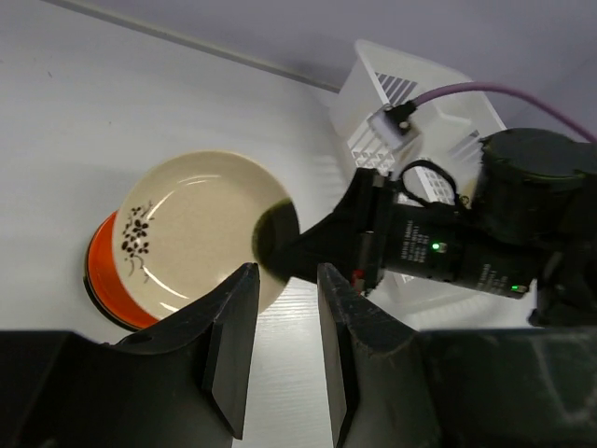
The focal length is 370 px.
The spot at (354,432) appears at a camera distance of 7.2 cm.
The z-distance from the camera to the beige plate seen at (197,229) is 30.8 cm.
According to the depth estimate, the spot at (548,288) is 23.9 cm from the camera.
